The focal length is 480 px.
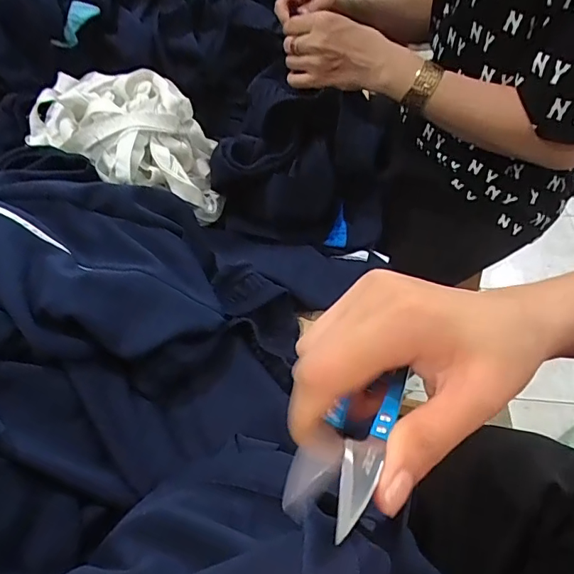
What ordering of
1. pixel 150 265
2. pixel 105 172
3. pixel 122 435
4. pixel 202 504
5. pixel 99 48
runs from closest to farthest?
pixel 202 504 → pixel 122 435 → pixel 150 265 → pixel 105 172 → pixel 99 48

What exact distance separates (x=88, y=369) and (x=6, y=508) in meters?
0.105

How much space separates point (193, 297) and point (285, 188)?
0.192m

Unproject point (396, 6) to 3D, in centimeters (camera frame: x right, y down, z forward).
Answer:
(14.9, -38.5, 65.4)

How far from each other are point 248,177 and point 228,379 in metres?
0.244

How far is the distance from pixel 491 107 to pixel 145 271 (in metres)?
0.384

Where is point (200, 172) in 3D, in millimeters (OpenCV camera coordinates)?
(-104, -139, 577)

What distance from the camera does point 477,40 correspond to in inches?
20.93

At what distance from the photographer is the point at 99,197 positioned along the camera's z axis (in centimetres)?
44.7

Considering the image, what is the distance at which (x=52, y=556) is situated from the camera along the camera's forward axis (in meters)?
0.312

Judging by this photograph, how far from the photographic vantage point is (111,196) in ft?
1.466

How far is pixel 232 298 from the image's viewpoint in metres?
0.452

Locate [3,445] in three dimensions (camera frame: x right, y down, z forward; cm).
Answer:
(-18.7, 10.4, 31.5)

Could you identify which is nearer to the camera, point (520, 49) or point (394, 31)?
point (520, 49)

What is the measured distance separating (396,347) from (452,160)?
514 mm

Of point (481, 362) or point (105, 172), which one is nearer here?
point (481, 362)

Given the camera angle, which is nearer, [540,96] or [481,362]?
[481,362]

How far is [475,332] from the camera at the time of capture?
0.184 m

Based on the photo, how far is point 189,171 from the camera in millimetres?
569

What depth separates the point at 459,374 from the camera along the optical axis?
17.7cm

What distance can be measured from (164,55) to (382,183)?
32.1 centimetres

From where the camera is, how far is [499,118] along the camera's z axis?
488mm

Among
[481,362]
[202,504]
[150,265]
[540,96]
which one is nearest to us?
[481,362]
